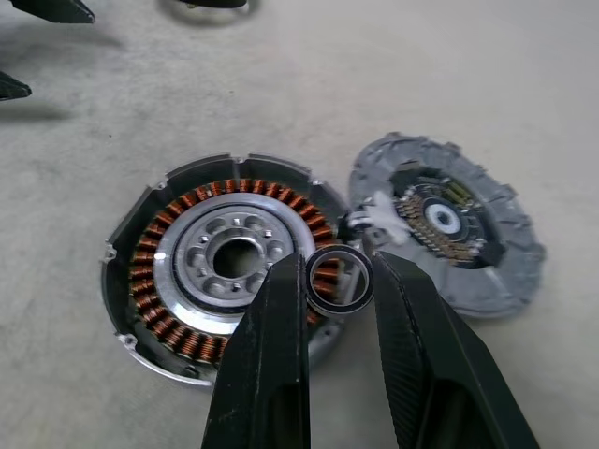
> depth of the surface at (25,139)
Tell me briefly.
I'd say 0.197 m.
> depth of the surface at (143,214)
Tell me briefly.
I'd say 0.145 m.
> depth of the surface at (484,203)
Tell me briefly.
I'd say 0.168 m.
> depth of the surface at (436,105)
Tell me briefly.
I'd say 0.226 m.
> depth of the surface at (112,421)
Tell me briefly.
I'd say 0.126 m.
